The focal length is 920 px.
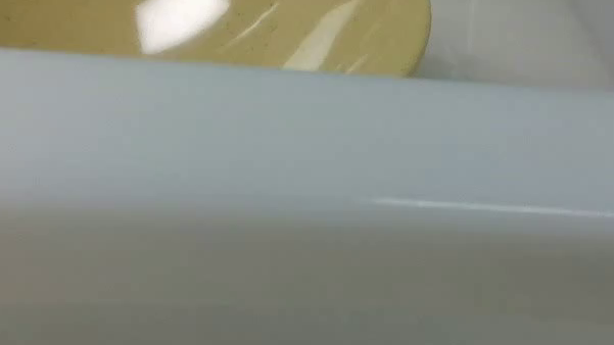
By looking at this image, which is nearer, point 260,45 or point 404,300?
point 404,300

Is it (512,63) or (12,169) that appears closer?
(12,169)

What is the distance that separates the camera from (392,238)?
0.384ft

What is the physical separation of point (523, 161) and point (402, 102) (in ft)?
0.06

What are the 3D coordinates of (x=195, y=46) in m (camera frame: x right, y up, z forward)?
(-0.041, 0.046, 0.338)

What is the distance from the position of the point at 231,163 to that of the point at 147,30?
0.24 metres

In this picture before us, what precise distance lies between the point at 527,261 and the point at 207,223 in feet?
0.14

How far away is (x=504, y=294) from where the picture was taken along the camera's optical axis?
126mm

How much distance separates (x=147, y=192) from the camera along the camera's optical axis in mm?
113

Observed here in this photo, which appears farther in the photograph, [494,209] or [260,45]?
[260,45]

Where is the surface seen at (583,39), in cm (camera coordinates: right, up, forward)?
(13.5, 6.5, 45.4)

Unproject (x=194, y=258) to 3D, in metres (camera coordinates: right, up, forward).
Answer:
(-0.014, -0.011, 0.117)

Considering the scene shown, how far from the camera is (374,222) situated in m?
0.12

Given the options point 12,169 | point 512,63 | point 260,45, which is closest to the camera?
point 12,169

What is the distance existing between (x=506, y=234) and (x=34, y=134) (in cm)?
6.1

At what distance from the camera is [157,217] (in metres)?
0.11

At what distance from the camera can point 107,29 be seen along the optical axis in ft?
1.13

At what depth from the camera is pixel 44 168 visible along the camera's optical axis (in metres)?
0.11

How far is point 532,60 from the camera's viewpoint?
43.2 centimetres

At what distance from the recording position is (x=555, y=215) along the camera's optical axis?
0.12 metres

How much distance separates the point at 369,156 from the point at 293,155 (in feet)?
0.03

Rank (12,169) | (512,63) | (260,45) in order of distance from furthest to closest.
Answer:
(512,63)
(260,45)
(12,169)
